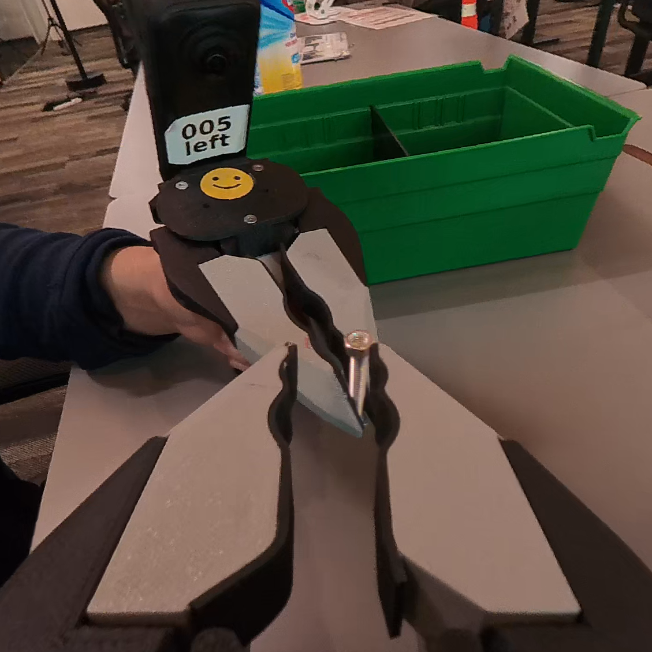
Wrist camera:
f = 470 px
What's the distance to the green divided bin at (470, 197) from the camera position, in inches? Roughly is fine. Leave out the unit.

14

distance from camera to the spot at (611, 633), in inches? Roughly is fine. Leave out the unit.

2

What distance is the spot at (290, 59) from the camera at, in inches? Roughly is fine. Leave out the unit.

30

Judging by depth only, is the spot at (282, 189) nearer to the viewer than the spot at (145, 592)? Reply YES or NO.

NO

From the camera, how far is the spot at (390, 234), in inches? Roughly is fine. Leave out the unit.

14

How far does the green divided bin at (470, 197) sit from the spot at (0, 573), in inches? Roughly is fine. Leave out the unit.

17

